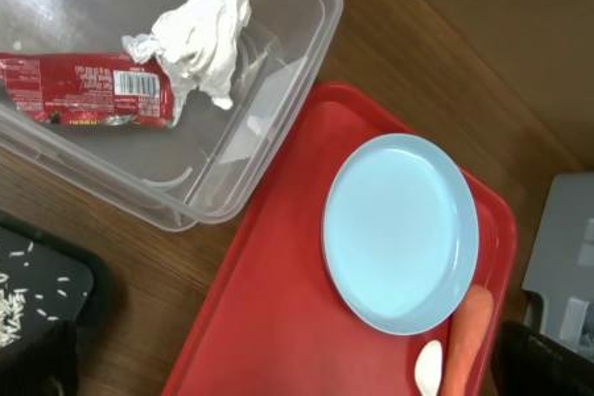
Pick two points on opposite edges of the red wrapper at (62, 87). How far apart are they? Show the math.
True size ~ 4.7 cm
Edges: (61, 123), (63, 54)
Size in pixels = sqrt((63 - 61)**2 + (123 - 54)**2) = 69 px
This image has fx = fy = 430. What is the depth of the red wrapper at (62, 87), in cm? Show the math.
Distance from the camera = focal length * true size / size in pixels = 430 * 4.7 / 69 = 29.3 cm
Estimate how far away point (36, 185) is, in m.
0.289
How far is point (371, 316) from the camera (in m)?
0.383
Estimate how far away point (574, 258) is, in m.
0.461
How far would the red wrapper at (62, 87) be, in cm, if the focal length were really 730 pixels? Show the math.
Distance from the camera = focal length * true size / size in pixels = 730 * 4.7 / 69 = 49.7 cm
